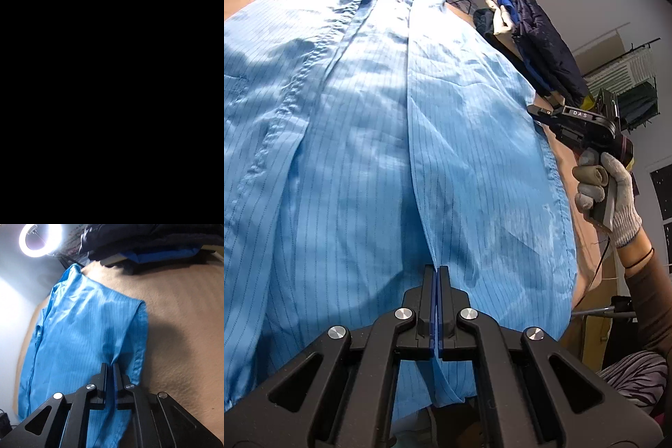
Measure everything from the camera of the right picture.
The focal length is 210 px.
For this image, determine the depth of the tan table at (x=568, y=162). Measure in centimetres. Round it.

40 cm

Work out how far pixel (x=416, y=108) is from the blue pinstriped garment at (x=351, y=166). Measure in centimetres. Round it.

7 cm

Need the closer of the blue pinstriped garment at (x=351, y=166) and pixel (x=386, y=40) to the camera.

The blue pinstriped garment at (x=351, y=166)

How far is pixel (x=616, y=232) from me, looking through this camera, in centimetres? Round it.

16 cm

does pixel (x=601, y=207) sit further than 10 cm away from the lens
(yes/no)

Yes

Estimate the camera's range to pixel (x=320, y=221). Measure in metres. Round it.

0.09 m

